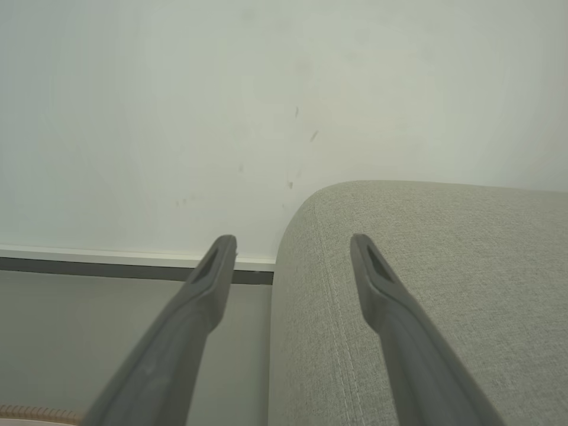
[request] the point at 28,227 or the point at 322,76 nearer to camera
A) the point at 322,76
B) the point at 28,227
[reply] A)
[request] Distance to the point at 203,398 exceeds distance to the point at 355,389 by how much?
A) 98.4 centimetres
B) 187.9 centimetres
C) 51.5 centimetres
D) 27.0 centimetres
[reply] D)
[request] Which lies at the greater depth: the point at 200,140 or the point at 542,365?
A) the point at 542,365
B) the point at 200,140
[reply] B)
